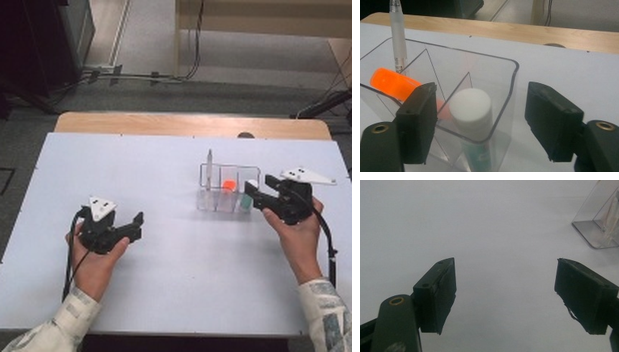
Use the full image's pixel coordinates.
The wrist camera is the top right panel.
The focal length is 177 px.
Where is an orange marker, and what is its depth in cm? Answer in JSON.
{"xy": [392, 84], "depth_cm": 11.2}
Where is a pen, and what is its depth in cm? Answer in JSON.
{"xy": [398, 34], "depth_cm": 14.6}
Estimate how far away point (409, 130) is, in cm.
7.1
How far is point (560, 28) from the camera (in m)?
0.362
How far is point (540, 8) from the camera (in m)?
1.370
